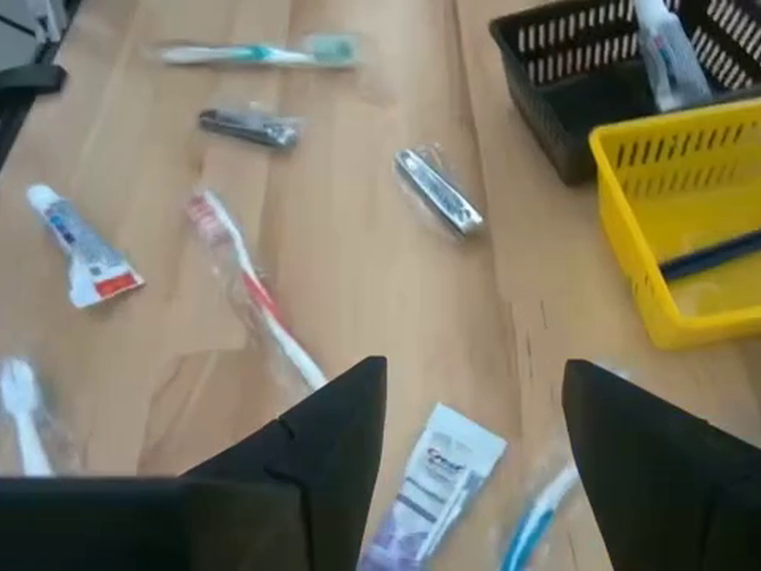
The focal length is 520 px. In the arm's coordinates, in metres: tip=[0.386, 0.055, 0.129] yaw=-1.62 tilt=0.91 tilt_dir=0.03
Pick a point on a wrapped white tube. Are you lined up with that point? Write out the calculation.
Wrapped white tube: at (439, 465)
Spot straight below the gripper: (489, 496)
Gap right in the picture: about -0.022 m
Gap up in the picture: about 0.011 m
Picture right, in the arm's axes = (cos(yaw), sin(yaw)) = (cos(-1.62), sin(-1.62)) = (-0.049, -0.999)
Picture up, in the arm's axes = (-sin(yaw), cos(yaw)) = (0.999, -0.049)
Move = gap right * picture right + gap up * picture up = -0.022 * (-0.049, -0.999) + 0.011 * (0.999, -0.049) = (0.012, 0.021) m
Target = tip + move = (0.386, 0.055) + (0.012, 0.021) = (0.398, 0.076) m
Distance to move = sqrt(0.012^2 + 0.021^2) = 0.024 m
Lined up (within 0.02 m)? 0.024 >= 0.02, so no
